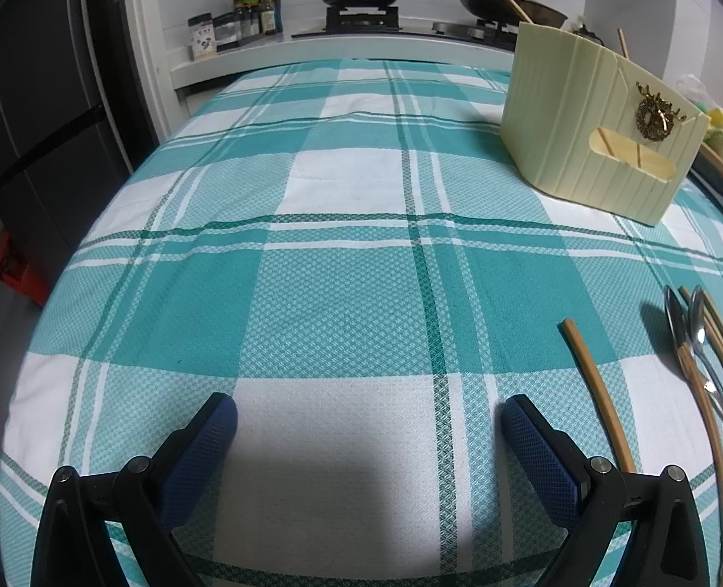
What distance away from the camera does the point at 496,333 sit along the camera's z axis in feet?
0.411

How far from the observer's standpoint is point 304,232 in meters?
0.166

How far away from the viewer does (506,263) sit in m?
0.151

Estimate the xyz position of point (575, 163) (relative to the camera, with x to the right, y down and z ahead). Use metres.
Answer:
(0.149, -0.094, 0.169)

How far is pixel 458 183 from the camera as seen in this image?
197 millimetres

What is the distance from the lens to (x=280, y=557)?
0.239ft

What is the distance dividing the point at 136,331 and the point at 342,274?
4.32 inches

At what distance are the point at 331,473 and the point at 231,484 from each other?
3.7cm

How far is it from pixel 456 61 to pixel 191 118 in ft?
1.576

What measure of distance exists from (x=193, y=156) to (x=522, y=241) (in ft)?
0.914

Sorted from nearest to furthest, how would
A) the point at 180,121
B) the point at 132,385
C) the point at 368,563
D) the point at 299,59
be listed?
1. the point at 368,563
2. the point at 132,385
3. the point at 299,59
4. the point at 180,121

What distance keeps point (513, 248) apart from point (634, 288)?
89 millimetres

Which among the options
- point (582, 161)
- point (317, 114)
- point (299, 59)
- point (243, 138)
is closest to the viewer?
point (582, 161)

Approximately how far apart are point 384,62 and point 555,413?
60.1cm

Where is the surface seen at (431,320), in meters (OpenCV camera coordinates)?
(0.030, 0.011, 0.130)

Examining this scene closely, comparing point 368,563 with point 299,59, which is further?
point 299,59

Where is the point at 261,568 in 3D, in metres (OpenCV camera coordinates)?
(-0.034, 0.090, 0.069)

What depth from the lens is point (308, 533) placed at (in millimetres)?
79

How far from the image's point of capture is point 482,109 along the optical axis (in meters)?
0.308

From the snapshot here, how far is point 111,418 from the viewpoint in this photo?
9.9 cm

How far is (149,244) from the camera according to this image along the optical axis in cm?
16.7

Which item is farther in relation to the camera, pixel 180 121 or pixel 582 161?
pixel 180 121

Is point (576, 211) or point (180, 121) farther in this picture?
point (180, 121)
